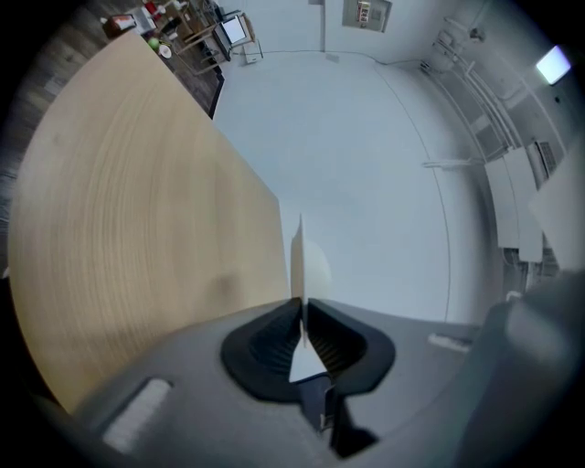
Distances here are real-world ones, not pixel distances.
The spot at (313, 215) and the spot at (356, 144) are 69 centimeters apart.
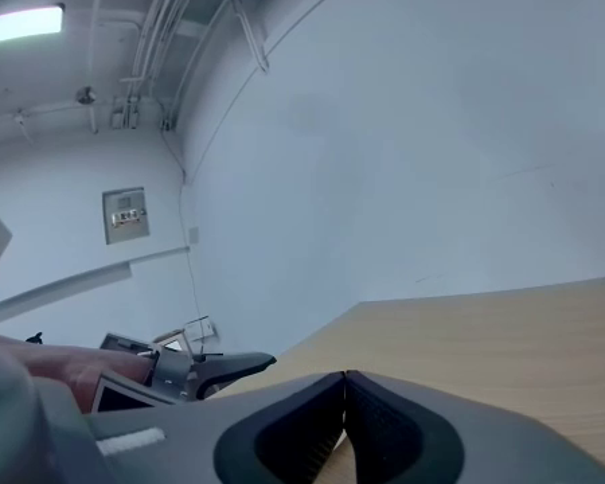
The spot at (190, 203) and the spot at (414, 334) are 254 centimeters apart.
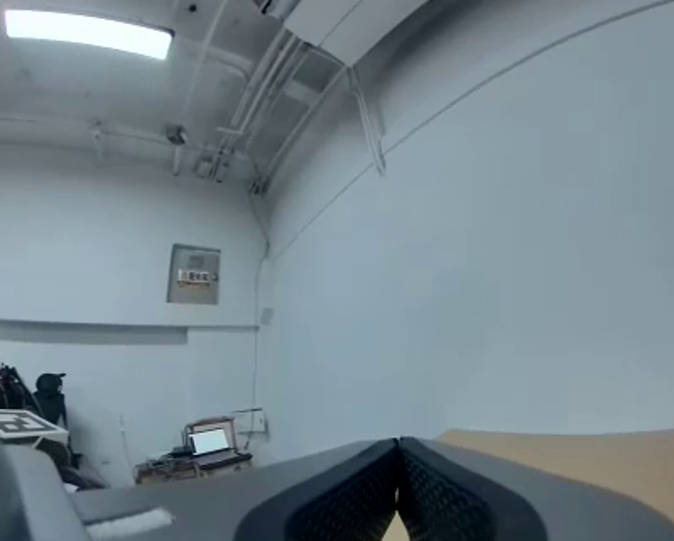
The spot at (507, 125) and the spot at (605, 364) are 92 centimeters apart.
